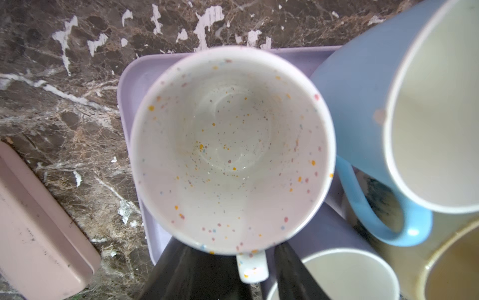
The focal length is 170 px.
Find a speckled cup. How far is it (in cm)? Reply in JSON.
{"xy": [231, 148], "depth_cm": 15.6}
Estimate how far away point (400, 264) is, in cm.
10.9
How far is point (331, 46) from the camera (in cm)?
14.0
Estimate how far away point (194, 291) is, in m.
0.092
